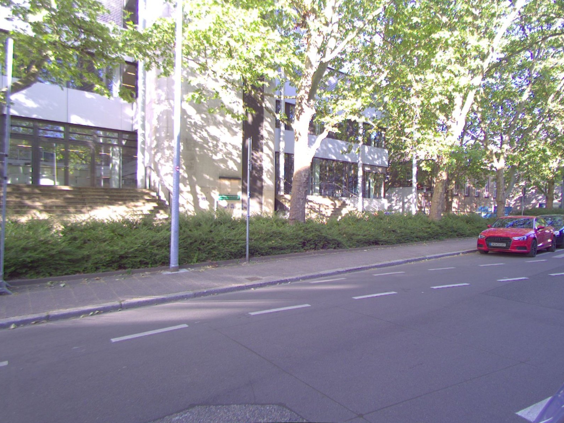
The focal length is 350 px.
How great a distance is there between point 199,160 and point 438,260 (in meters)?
11.6

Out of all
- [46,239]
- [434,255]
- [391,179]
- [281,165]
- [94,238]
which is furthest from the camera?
[391,179]

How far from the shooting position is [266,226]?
1074cm

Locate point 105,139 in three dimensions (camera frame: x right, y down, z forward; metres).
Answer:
(-11.71, -4.60, 23.72)

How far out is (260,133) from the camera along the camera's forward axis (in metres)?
19.3

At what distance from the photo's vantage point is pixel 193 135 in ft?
55.6

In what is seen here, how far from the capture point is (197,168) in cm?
1713

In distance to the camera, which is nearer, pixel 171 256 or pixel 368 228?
pixel 171 256

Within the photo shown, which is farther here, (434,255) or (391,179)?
(391,179)

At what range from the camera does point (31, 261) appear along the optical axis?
22.3 ft

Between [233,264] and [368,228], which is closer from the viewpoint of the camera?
[233,264]

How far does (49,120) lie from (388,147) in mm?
30391

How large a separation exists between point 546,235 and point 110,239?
1431 cm

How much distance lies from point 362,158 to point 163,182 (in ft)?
51.8

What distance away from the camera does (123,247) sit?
7930 millimetres

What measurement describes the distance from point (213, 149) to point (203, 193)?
2.17 m

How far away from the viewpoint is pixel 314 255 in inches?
418

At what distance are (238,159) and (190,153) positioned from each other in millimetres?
2632

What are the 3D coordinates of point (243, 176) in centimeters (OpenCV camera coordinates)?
(-206, -183, 1873)

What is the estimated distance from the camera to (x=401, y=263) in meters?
10.3

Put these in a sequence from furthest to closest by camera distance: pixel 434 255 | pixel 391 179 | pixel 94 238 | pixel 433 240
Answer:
pixel 391 179, pixel 433 240, pixel 434 255, pixel 94 238

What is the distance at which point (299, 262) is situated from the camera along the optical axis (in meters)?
9.45

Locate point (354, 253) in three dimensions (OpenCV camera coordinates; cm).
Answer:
(237, 131, 1134)
